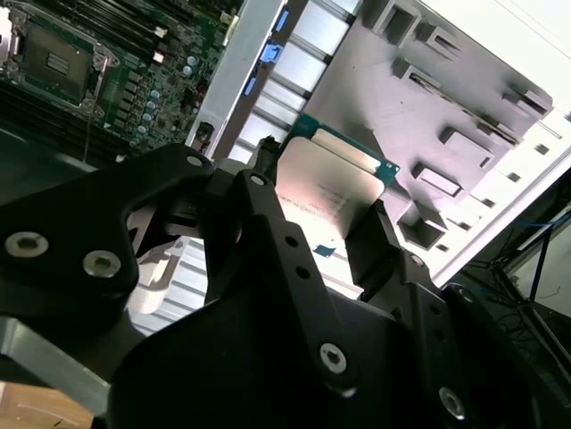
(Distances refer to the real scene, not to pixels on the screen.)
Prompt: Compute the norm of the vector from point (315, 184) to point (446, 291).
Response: It comes to 6.3 cm.

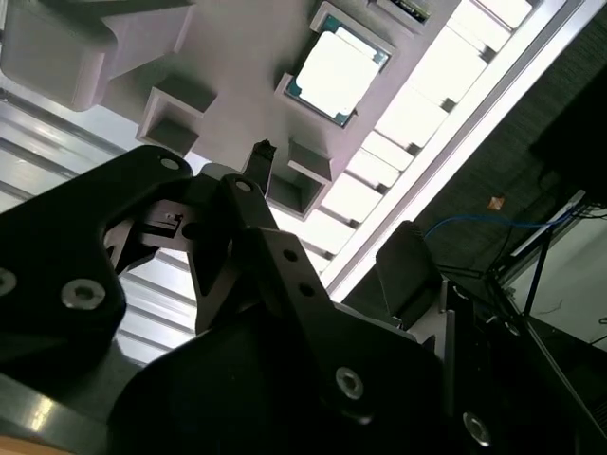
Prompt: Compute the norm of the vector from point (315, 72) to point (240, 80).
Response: It comes to 5.3 cm.

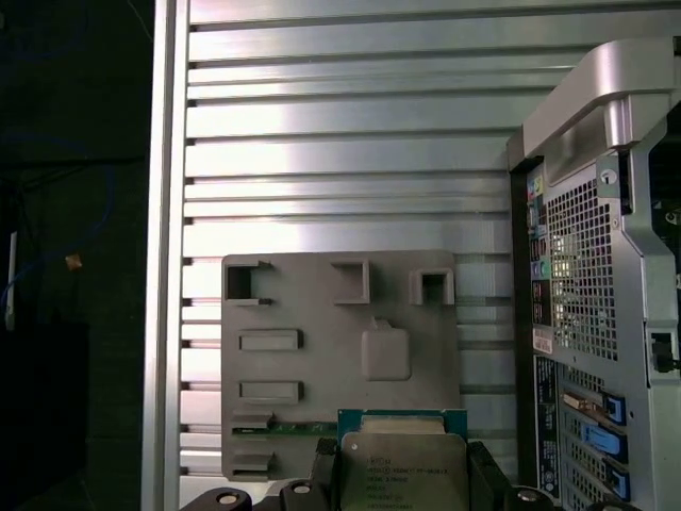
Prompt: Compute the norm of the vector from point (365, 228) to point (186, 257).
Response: It comes to 17.7 cm.

